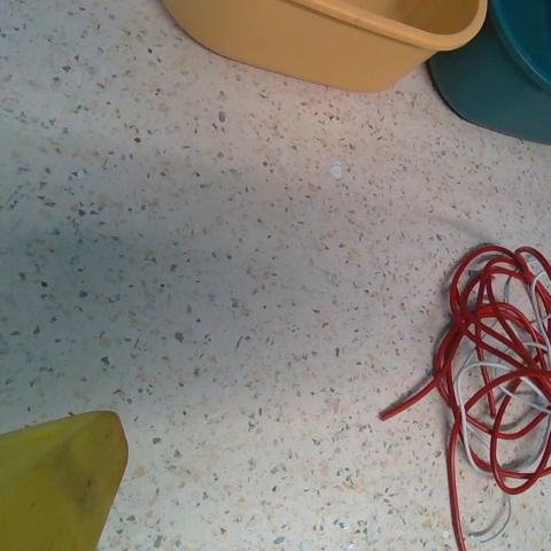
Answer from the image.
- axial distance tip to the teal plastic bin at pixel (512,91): 20.8 centimetres
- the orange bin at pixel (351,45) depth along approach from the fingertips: 15.7 centimetres
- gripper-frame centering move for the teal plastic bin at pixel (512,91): 9.4 centimetres to the right, 5.1 centimetres up
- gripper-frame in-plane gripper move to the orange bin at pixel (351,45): 0.1 centimetres to the right, 7.4 centimetres up
